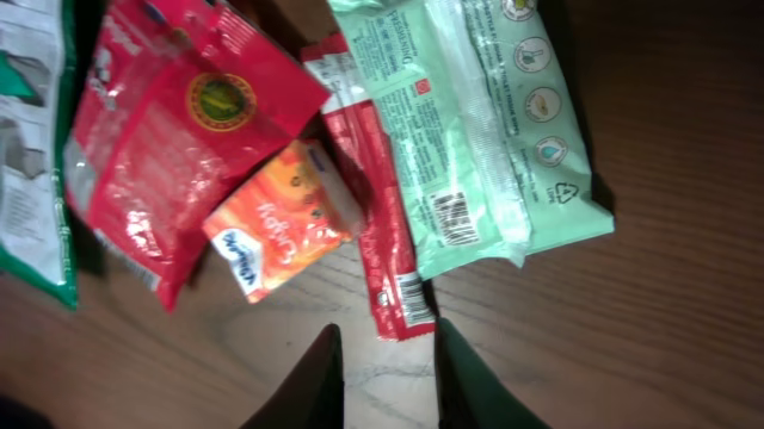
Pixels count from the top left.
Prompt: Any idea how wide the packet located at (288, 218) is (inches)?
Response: I'd say 1.9 in.

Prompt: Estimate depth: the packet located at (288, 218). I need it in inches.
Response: I'd estimate 6.8 in.

